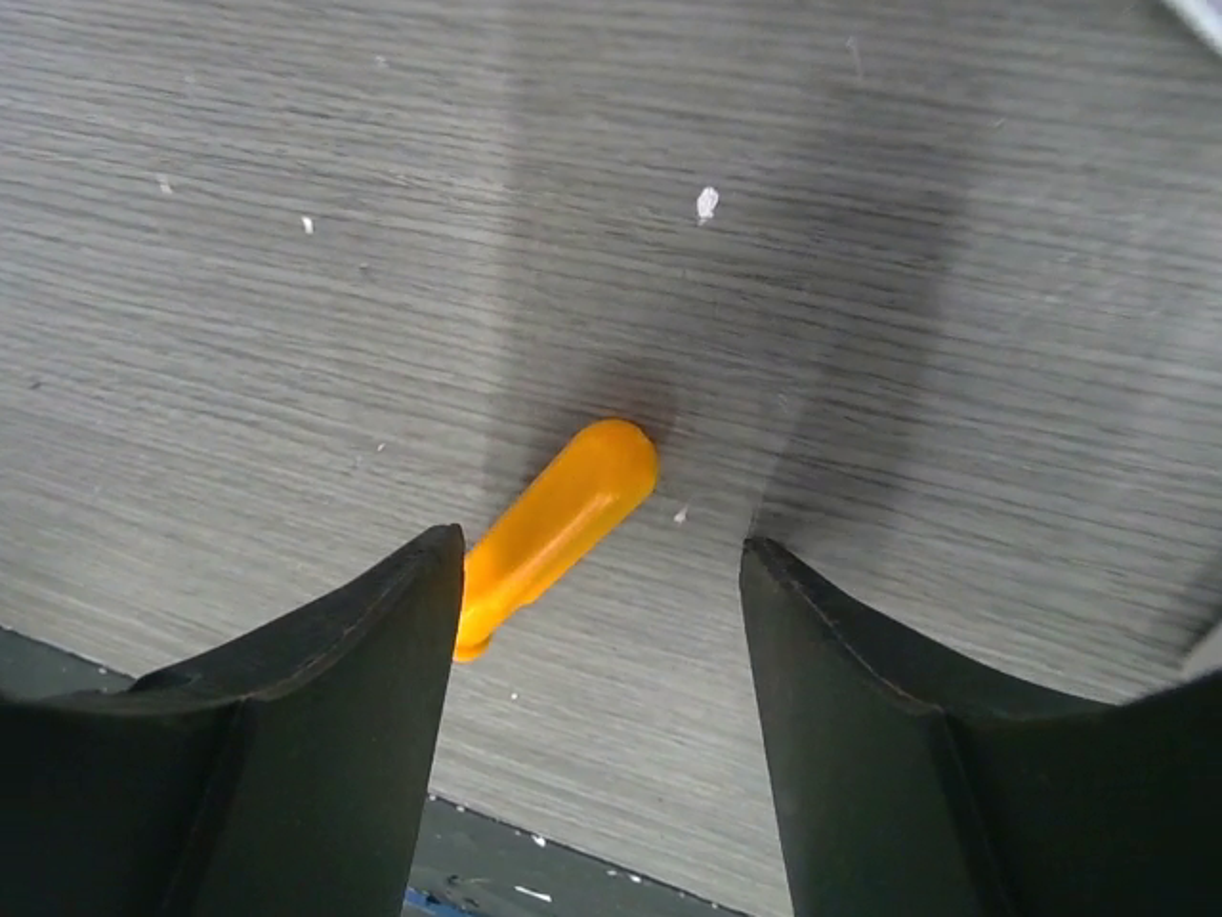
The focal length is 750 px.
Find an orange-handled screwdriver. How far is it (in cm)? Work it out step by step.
Location: (554, 516)
Edge pixels: (509, 506), (569, 567)
Size in the image = sqrt((569 - 509)^2 + (567 - 506)^2) = 86 px
Actual size ≈ 1.7 cm
Depth = focal length * actual size / size in the image = 750 * 1.7 / 86 = 14.8 cm
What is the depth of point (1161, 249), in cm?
10.5
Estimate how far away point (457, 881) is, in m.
0.254
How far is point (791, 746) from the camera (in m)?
0.104
